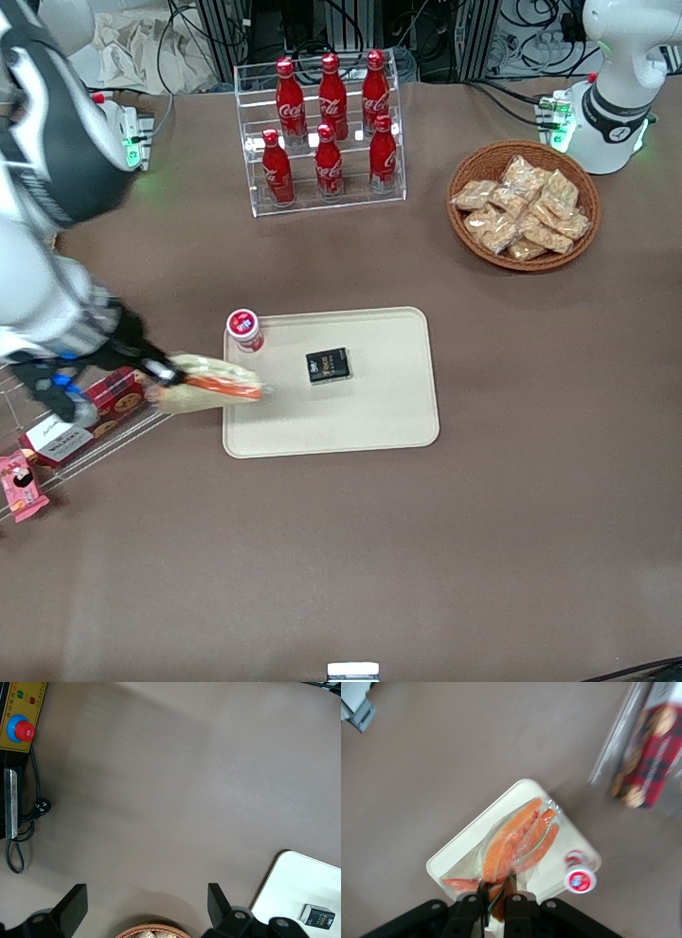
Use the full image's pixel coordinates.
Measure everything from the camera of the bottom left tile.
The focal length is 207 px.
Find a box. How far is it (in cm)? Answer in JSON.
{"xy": [318, 915], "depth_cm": 53.2}
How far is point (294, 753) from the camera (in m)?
0.48
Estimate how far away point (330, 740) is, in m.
0.48
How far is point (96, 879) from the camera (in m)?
0.54
